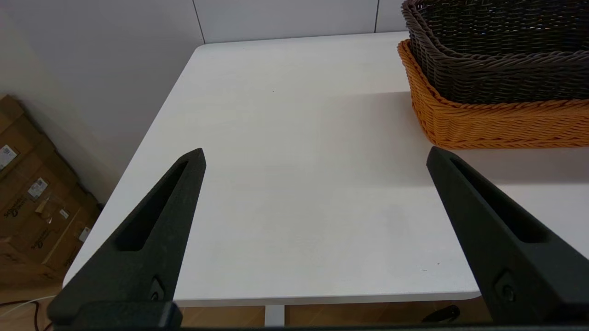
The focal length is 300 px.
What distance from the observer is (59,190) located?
3.146ft

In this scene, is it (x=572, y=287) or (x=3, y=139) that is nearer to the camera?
(x=572, y=287)

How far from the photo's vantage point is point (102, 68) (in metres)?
0.735

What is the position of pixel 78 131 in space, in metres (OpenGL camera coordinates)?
(-0.660, 0.115, -0.881)

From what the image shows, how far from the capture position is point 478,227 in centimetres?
9.0

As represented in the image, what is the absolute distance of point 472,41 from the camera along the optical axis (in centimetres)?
46.3

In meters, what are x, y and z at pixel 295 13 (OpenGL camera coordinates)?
(-0.008, 0.343, -0.647)

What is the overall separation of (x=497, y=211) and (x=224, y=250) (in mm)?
268

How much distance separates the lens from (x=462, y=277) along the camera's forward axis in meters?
0.278

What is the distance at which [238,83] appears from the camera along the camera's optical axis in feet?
1.795

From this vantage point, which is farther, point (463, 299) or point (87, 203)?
point (87, 203)

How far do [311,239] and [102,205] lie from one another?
1146 mm

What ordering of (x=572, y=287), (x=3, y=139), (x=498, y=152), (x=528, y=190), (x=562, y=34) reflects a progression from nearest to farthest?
(x=572, y=287) → (x=528, y=190) → (x=498, y=152) → (x=562, y=34) → (x=3, y=139)

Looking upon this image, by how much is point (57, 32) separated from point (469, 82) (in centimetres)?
84.5

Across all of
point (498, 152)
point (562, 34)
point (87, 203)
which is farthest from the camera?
point (87, 203)

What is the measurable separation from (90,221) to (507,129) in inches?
50.86

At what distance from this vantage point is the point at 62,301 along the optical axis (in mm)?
60

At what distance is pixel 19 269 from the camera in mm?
893

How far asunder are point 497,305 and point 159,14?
2.516 ft

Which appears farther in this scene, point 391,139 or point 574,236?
point 391,139

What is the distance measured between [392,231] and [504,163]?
0.190 metres

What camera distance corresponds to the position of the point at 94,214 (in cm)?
111.2

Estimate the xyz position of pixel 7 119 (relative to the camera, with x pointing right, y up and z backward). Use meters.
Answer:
(-0.793, 0.137, -0.800)
